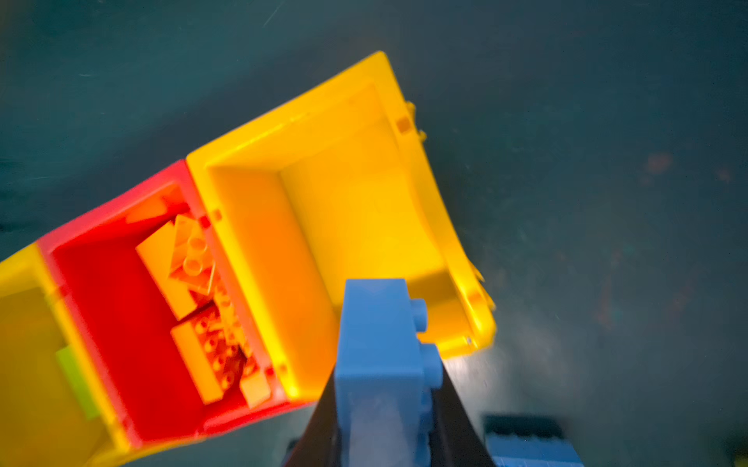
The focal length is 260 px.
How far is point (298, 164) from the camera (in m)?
0.21
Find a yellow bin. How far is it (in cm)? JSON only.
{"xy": [318, 188], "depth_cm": 21.4}
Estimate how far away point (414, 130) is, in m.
0.13
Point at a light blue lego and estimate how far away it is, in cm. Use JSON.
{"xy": [388, 368], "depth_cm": 5.7}
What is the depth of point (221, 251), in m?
0.14
